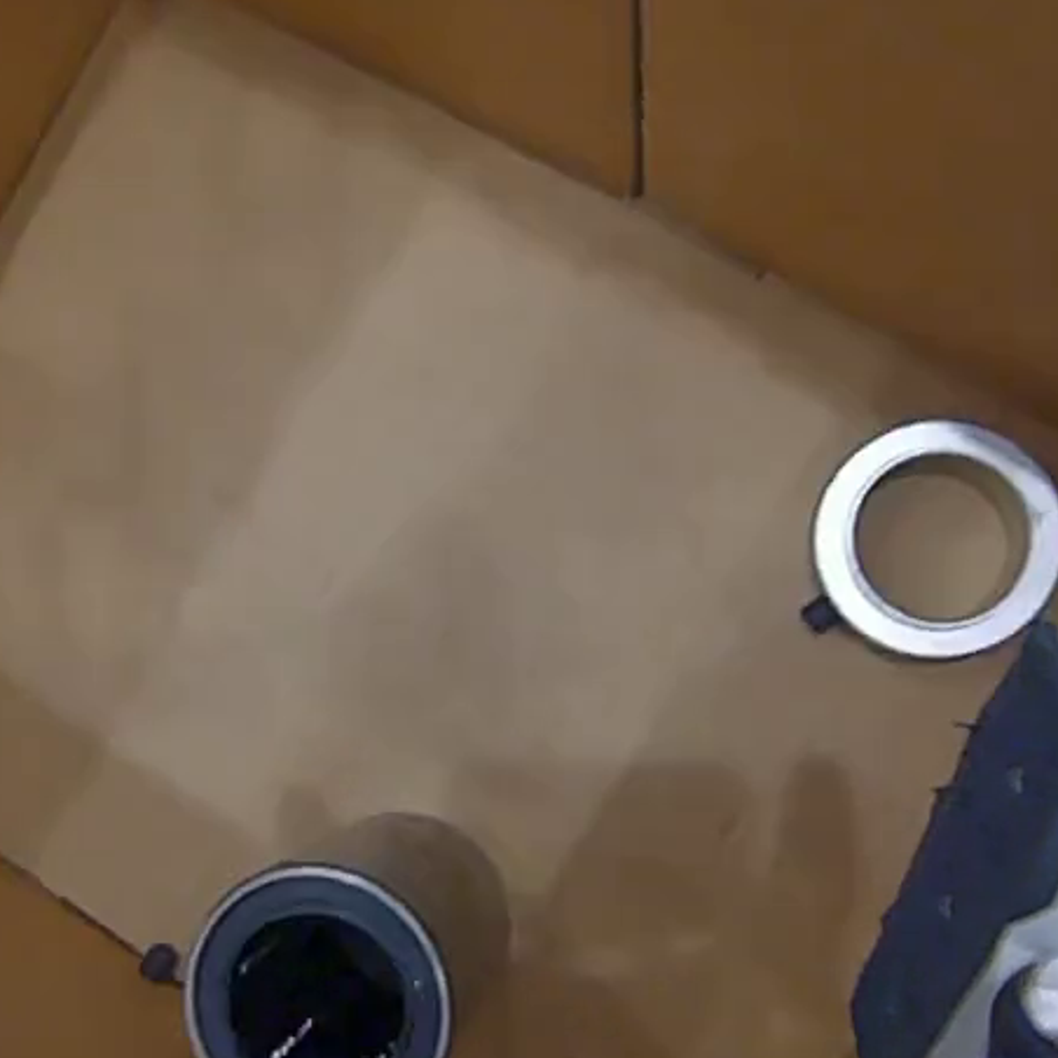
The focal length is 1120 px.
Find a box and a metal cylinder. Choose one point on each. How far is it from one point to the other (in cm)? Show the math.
Box: at (172, 146), depth ≈ 27.6 cm
Metal cylinder: at (338, 970), depth ≈ 19.5 cm
Difference in the image plane ≈ 18.9 cm
Depth difference = 27.6 − 19.5 = 8.1 cm
Distance = √(difference in the image plane² + depth difference²) = √(18.9² + 8.1²) = 20.6 cm
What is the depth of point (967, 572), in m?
0.241
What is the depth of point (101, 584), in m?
0.281
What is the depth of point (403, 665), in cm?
26.6
